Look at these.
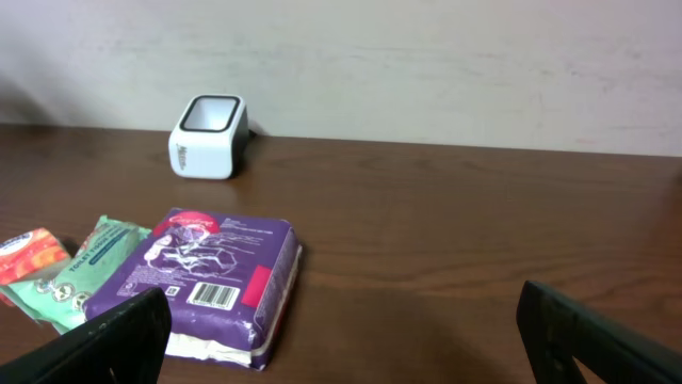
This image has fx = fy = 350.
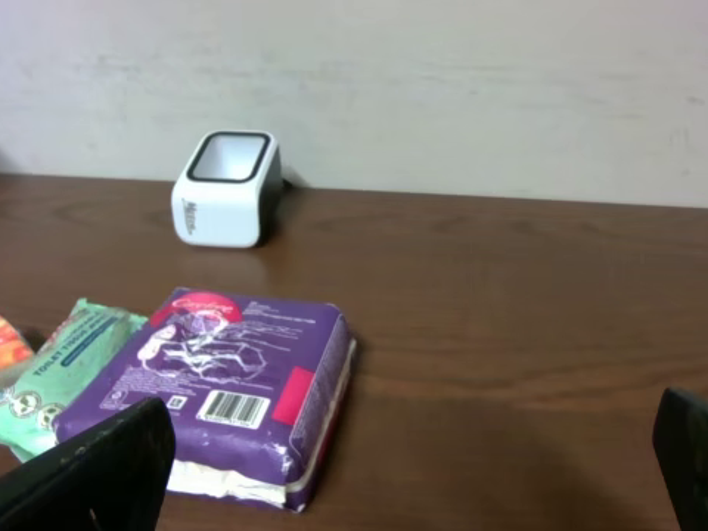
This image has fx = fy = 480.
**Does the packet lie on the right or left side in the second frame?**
Left.

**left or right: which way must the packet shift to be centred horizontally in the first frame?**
Right.

